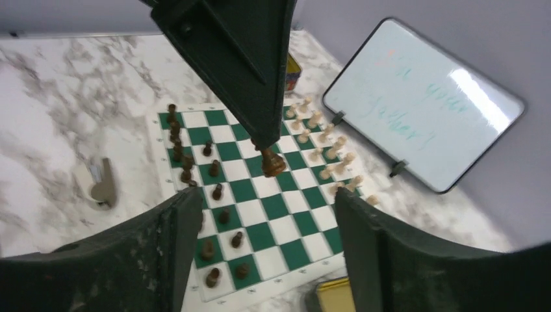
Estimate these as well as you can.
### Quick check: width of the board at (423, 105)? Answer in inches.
8.0 inches

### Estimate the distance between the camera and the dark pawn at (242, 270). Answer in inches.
13.1 inches

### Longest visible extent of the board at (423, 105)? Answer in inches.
11.5 inches

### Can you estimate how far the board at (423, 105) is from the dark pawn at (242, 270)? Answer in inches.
16.9 inches

